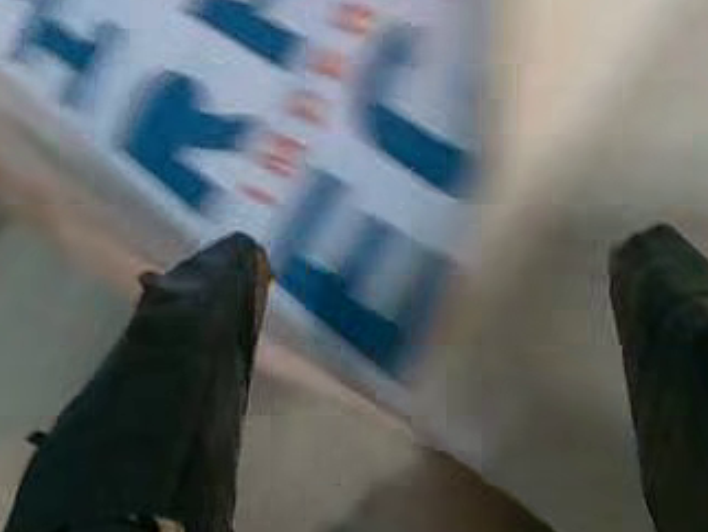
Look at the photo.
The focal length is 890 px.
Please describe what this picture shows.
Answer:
Two dark gripper fingers reach in over a blurred white item with big blue lettering and smaller orange-red marks, against a beige and grey background.
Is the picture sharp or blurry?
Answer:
It is blurry, with strong motion smearing across the background.
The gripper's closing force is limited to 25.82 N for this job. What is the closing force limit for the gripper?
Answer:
25.82 N
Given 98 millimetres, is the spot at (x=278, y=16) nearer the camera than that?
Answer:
no
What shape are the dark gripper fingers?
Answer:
They are long and taper to blunt, narrow tips.
